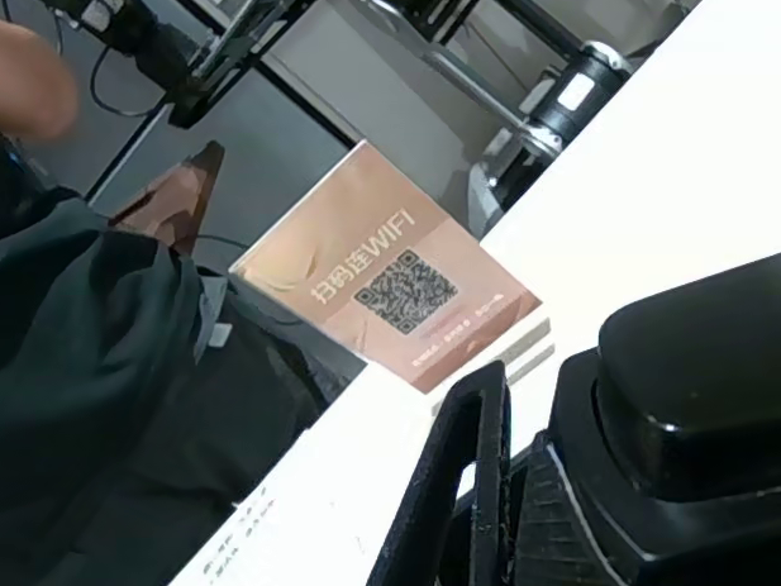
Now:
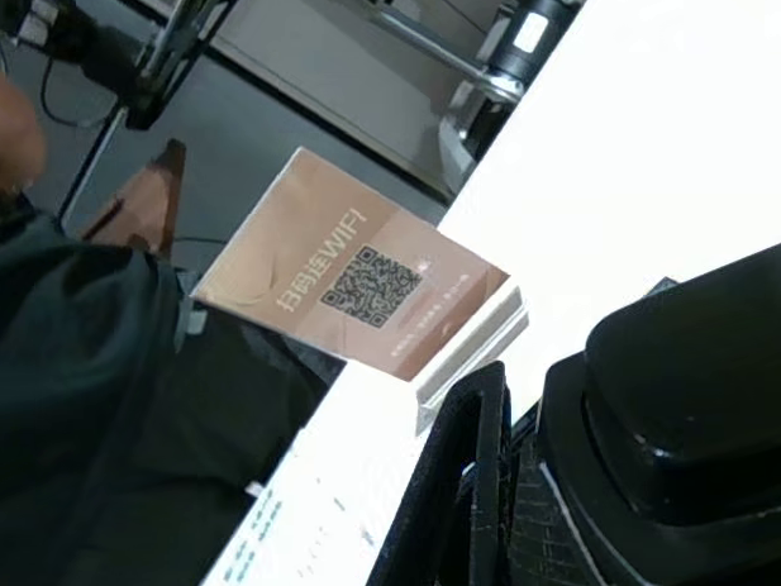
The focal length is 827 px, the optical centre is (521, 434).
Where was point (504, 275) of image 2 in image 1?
[536, 301]
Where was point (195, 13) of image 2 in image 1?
[255, 24]
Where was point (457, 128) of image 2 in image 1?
[488, 175]
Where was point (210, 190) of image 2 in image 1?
[239, 197]
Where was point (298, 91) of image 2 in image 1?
[339, 117]
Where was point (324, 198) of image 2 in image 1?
[377, 194]
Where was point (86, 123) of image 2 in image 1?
[130, 113]
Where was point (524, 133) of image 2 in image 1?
[574, 170]
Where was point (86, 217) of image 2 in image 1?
[114, 204]
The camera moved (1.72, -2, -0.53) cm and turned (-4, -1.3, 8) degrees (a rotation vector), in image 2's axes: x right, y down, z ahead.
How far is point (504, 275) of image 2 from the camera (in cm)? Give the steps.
In image 1: (536, 301)
Lens distortion: small
Corrected for the turn = (536, 301) rotated by (4, 1.3, -8) degrees = (532, 239)
Parallax in y = 239 - 275 = -36 px
Pixels from centre = 239 - 434 = -195 px
Depth = (focal length * move down - pixels from centre * move ahead) / parallax = (827 * (-2) - (-195) * (-0.53)) / (-36) = (-1654 - 103.35) / (-36) = -1757.35 / (-36) = 48.8 cm
